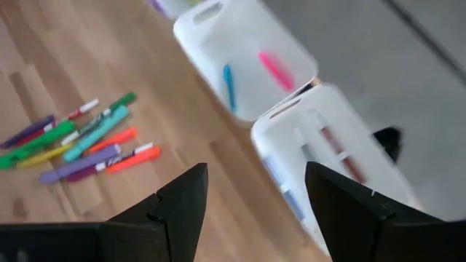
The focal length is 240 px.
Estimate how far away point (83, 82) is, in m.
0.406
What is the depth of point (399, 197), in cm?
30.5
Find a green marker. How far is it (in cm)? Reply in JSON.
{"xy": [28, 149], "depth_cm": 36.2}
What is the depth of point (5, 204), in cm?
35.1
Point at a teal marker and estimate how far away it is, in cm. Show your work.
Location: (120, 113)
Edges: (65, 161), (126, 107)
Size in pixels = √((126 - 65)² + (161 - 107)²) = 81 px
Actual size ≈ 12.2 cm
Depth = focal length × actual size / size in pixels = 240 × 12.2 / 81 = 36.1 cm
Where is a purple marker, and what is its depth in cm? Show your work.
Location: (51, 177)
Edges: (40, 181), (119, 148)
Size in pixels = √((119 - 40)² + (181 - 148)²) = 86 px
Actual size ≈ 12.3 cm
Depth = focal length × actual size / size in pixels = 240 × 12.3 / 86 = 34.3 cm
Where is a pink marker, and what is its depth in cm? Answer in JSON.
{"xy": [277, 69], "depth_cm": 41.2}
